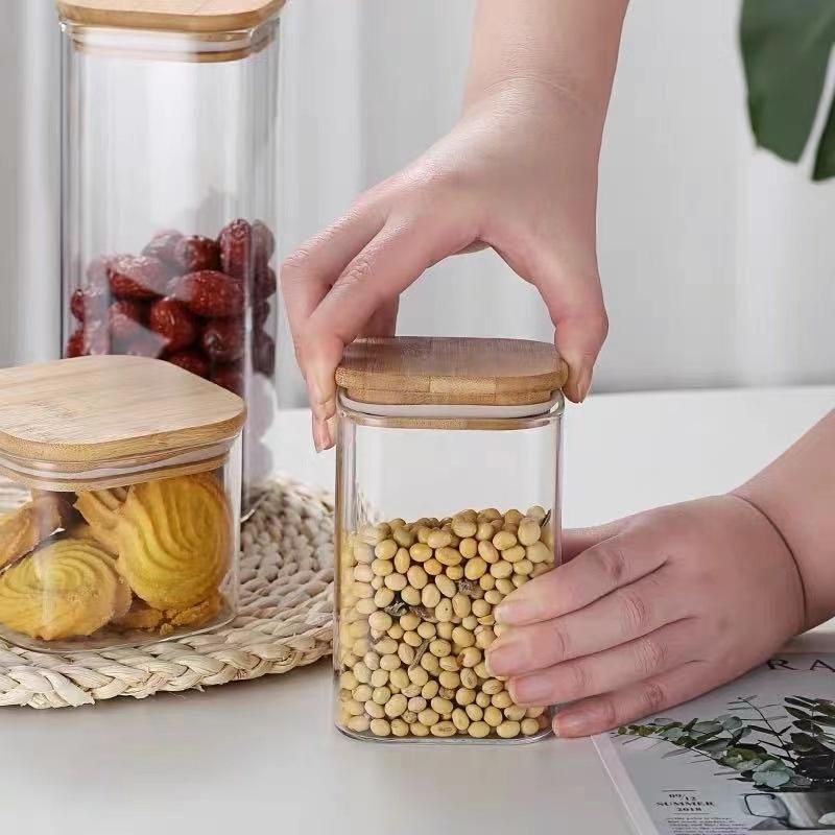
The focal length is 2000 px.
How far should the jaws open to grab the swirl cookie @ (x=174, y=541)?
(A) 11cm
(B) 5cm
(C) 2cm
B
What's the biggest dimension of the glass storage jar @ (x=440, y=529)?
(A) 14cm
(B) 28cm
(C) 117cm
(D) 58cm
A
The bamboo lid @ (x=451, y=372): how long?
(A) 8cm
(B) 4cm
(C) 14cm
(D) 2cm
A
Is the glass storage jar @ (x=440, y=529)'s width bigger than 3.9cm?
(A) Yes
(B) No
A
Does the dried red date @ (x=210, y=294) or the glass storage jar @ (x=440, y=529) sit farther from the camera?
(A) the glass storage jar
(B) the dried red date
B
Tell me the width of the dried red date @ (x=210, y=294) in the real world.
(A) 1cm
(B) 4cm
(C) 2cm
C
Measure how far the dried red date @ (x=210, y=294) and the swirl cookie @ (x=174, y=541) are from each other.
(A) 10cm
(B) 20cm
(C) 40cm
B
